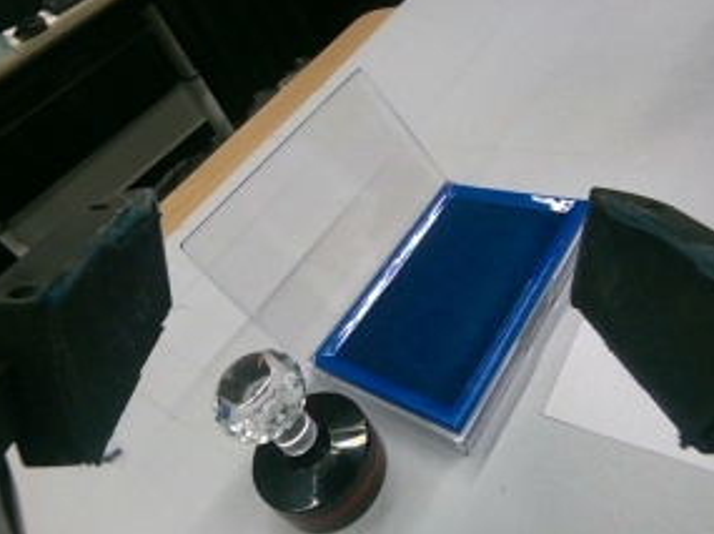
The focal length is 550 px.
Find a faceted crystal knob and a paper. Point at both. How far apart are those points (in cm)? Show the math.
Faceted crystal knob: pixel (259, 399), depth ≈ 18.5 cm
Paper: pixel (600, 399), depth ≈ 21.1 cm
Difference in the image plane ≈ 12.9 cm
Depth difference = 21.1 - 18.5 = 2.6 cm
Distance = √(difference in the image plane² + depth difference²) = √(12.9² + 2.6²) = 13.2 cm
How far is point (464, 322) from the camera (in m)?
0.245
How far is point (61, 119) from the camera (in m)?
1.558
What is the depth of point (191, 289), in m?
0.376
